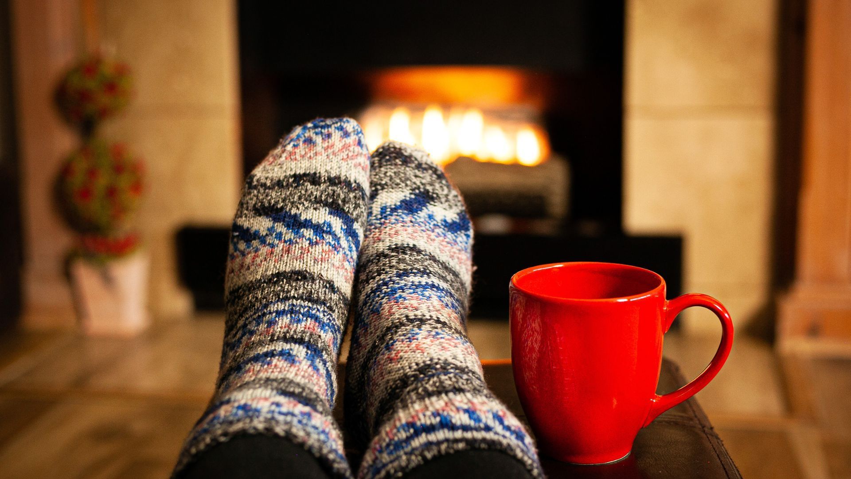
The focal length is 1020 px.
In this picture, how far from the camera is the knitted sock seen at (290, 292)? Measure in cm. 75.7 centimeters
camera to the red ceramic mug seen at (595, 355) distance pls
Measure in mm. 634 millimeters
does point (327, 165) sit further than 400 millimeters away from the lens yes
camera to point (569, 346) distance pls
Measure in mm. 635 millimeters
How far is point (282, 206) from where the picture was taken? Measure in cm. 83.2 centimeters
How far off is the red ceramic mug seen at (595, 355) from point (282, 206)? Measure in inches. 12.3 inches
